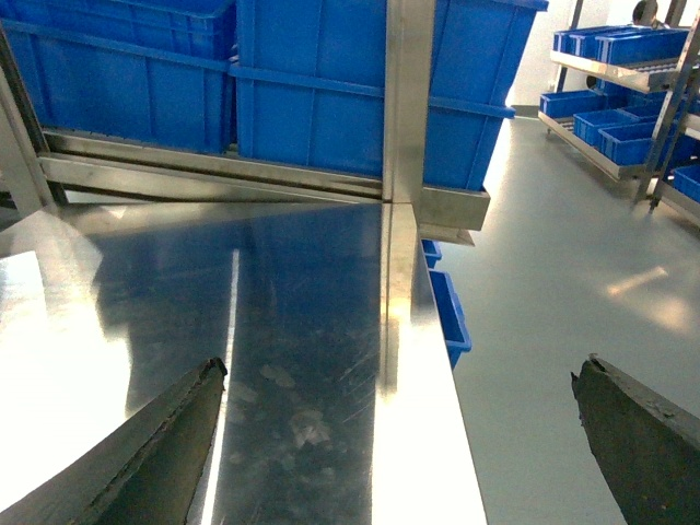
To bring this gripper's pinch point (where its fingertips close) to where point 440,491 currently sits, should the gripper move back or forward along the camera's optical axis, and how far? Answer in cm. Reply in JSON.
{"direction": "forward", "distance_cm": 19.4}

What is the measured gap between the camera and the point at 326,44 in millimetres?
697

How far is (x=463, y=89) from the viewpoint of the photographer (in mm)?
726

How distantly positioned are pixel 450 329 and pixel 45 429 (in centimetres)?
97.4

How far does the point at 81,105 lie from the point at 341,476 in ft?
2.778

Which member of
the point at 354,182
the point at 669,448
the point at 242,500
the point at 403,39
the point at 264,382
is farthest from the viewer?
the point at 354,182

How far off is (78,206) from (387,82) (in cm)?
54.9

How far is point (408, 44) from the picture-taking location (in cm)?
61.7

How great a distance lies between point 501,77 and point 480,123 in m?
0.078

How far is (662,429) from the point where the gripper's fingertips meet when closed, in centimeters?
5.1

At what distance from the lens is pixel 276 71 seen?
2.340 feet

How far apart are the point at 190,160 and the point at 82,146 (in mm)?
185

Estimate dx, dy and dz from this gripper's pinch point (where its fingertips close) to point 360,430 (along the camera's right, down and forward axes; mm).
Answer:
(-6, 100, 239)

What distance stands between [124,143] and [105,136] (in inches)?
3.42

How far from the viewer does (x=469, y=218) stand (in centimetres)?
81.8

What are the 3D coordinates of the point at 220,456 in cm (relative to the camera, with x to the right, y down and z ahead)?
(-9.9, 13.4, 31.9)

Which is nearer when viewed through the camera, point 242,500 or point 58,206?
point 242,500

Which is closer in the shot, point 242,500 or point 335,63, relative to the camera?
point 242,500

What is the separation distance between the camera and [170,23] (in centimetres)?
73.7

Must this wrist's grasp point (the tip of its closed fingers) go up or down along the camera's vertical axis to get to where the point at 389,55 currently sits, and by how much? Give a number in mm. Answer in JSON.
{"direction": "up", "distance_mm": 336}

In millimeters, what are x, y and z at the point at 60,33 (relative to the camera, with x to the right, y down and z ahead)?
(-499, -406, 742)

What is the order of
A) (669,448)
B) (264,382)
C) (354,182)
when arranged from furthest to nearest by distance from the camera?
1. (354,182)
2. (264,382)
3. (669,448)

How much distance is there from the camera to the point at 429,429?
341mm

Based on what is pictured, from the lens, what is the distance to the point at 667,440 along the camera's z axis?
72mm

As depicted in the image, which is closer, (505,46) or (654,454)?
(654,454)

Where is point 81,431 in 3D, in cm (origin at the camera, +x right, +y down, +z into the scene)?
(-21.1, 12.2, 33.6)

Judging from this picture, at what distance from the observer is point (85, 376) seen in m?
0.388
